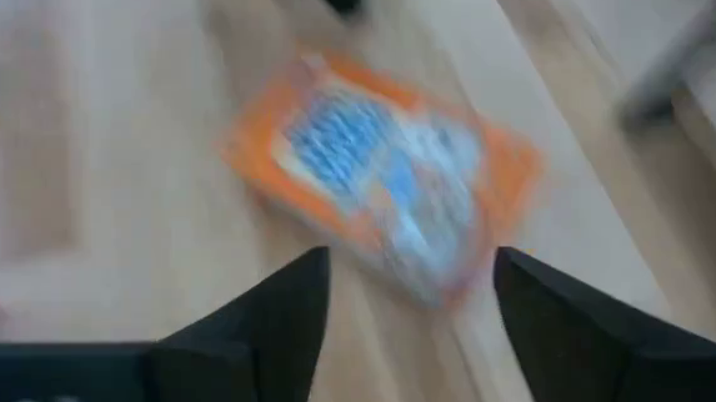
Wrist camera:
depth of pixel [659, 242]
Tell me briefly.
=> Relative to the camera, pixel [659, 242] sits at a depth of 18.5 centimeters.
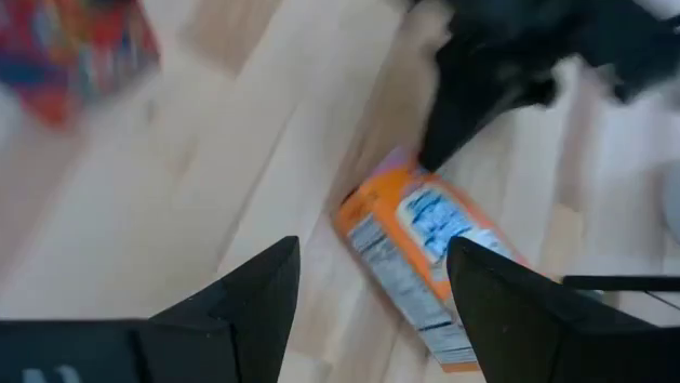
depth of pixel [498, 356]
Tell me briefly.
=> Relative to the camera, pixel [498, 356] sits at a depth of 7.8 centimeters.
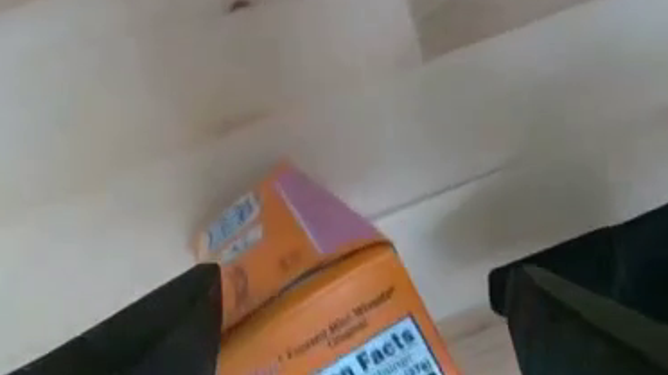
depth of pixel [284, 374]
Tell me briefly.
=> Relative to the camera, pixel [284, 374] sits at a depth of 10.8 centimeters.
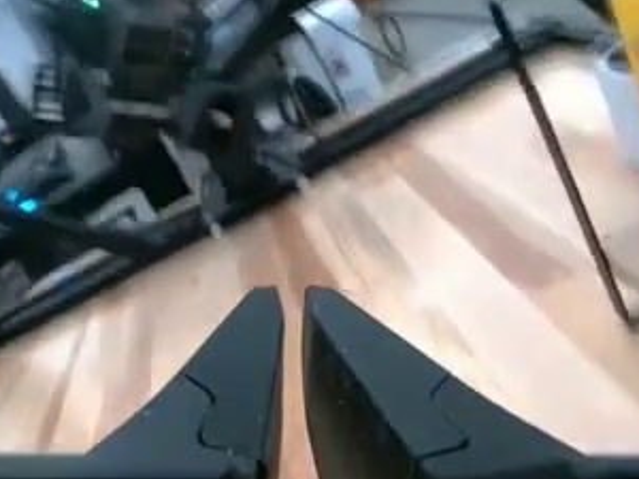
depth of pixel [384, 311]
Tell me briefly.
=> Relative to the camera, pixel [384, 311] sits at a depth of 46.4 centimeters.
